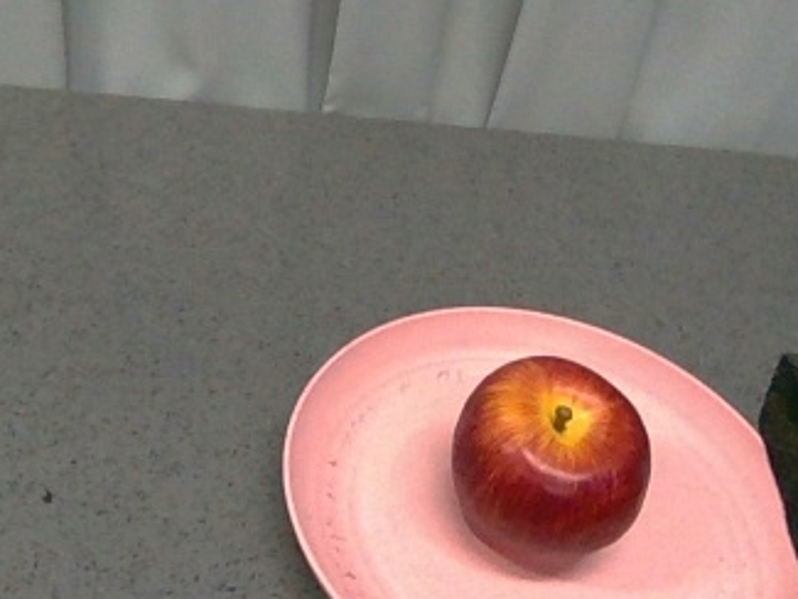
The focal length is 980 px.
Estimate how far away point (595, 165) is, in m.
0.72
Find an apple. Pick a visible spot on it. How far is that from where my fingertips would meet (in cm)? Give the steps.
Where the fingertips would meet: pixel (355, 382), depth ≈ 10.2 cm
Apple: pixel (548, 457), depth ≈ 38.4 cm
Forward = object depth - fingertip depth = 38.4 - 10.2 = 28.2 cm
Right of the fingertips ≈ 10.4 cm
Down from the fingertips ≈ 8.1 cm
Straight-line distance = √(forward² + right² + down²) = √(28.2² + 10.4² + 8.1²) = 31.1 cm
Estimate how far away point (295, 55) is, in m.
0.74
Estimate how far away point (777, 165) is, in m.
0.74
